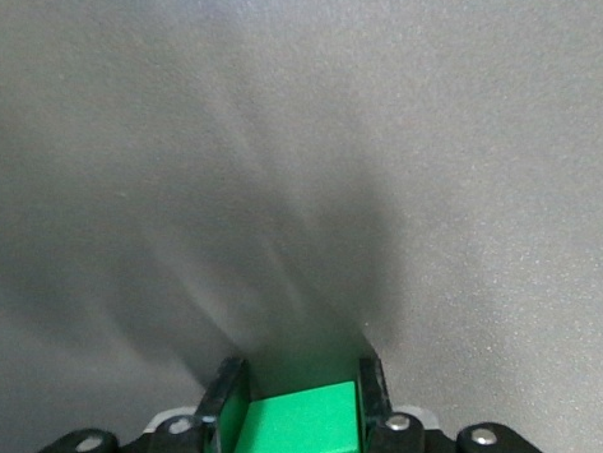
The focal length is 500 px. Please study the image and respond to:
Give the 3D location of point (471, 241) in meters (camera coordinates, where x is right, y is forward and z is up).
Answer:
(0.050, 0.142, -0.004)

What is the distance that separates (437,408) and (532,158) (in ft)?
0.276

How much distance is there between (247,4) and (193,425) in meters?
0.107

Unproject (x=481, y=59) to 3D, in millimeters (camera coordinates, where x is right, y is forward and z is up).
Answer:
(48, 128, 44)

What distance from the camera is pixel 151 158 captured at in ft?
0.471

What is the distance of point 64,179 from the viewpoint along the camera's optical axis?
0.148m

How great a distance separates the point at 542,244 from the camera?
0.459 ft

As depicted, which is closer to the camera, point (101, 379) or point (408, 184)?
point (408, 184)

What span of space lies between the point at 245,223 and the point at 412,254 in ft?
0.164

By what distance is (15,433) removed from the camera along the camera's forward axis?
0.575ft

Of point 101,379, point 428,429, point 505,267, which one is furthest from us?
point 101,379

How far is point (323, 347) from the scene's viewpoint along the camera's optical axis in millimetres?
155

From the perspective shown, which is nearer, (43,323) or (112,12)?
(112,12)

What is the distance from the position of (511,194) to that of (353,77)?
0.182 ft

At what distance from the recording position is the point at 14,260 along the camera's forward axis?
0.157m

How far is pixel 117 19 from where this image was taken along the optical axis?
0.439 ft

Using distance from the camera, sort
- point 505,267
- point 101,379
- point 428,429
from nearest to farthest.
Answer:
point 428,429 < point 505,267 < point 101,379

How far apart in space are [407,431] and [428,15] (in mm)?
104

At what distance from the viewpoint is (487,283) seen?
0.145 m

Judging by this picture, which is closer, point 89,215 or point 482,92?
point 482,92

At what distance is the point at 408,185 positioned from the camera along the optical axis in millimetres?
139

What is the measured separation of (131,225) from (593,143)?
134 millimetres

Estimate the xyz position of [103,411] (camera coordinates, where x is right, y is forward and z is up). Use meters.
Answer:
(-0.066, 0.170, -0.062)
